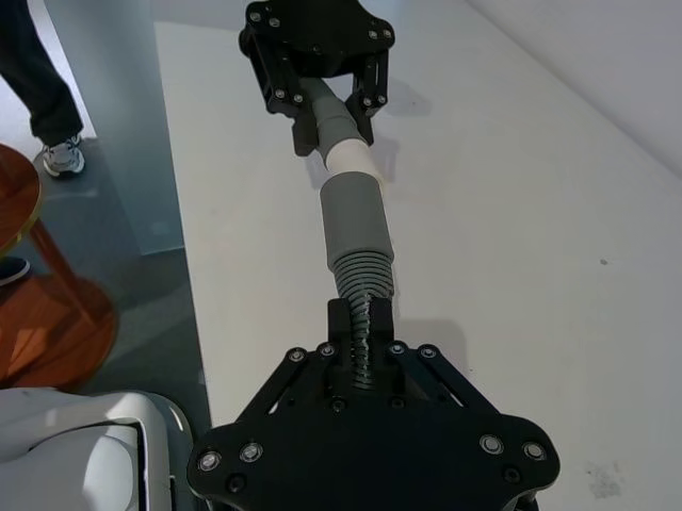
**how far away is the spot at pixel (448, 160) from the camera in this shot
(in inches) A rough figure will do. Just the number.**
16

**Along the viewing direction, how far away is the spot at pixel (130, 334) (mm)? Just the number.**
1037

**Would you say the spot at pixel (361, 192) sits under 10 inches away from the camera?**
Yes

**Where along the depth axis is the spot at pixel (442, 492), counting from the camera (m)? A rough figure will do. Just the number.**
0.09

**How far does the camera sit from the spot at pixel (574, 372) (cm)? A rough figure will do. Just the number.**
27

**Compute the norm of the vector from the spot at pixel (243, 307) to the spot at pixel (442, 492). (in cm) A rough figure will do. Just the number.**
23

